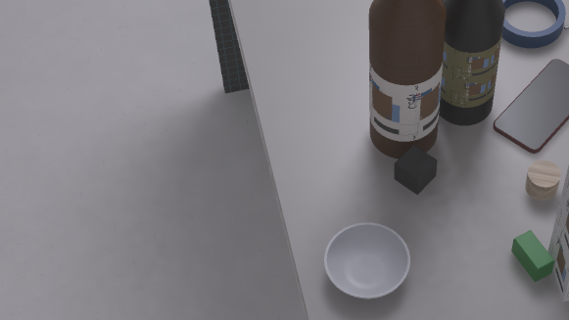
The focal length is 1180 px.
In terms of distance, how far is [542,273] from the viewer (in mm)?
1398

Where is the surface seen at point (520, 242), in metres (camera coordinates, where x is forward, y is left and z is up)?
(1.404, -0.279, -0.097)

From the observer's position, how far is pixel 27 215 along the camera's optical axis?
240.8cm

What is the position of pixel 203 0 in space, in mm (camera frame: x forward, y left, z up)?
(2708, 186, 366)

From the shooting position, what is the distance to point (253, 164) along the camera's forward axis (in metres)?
2.443

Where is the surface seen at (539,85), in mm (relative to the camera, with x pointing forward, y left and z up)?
(1561, -336, 98)

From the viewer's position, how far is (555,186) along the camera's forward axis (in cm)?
145.2

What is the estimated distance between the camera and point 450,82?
1479 mm

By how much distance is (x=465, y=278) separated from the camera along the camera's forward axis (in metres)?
1.417

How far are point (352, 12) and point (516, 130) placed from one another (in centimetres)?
30.1

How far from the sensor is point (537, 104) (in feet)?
5.066

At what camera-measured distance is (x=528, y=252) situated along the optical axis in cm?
139.5

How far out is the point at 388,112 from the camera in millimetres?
1444

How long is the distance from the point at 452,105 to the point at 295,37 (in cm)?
26.0

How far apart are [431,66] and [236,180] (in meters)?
1.094
